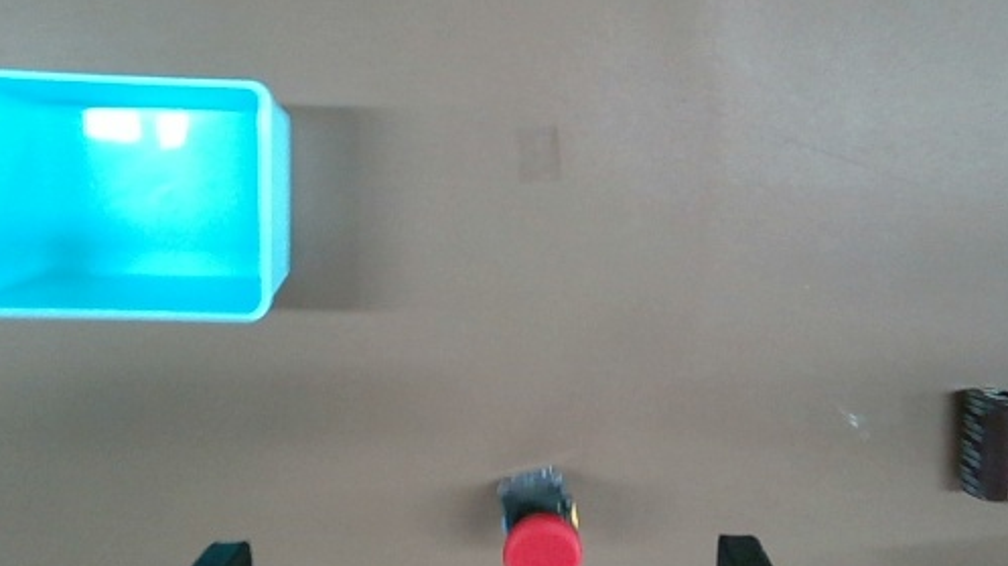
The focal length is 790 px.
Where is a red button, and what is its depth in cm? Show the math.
Position in the image: (544, 546)
Edges: (504, 552), (581, 552)
Apparent size = 581 - 504 = 77 px
Physical size: about 3.7 cm
Depth = focal length * physical size / apparent size = 790 * 3.7 / 77 = 38.0 cm
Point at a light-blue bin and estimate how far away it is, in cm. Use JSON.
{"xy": [90, 195], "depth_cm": 41.5}
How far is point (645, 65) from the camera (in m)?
0.431
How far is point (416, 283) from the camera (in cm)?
43.5
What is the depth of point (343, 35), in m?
0.416
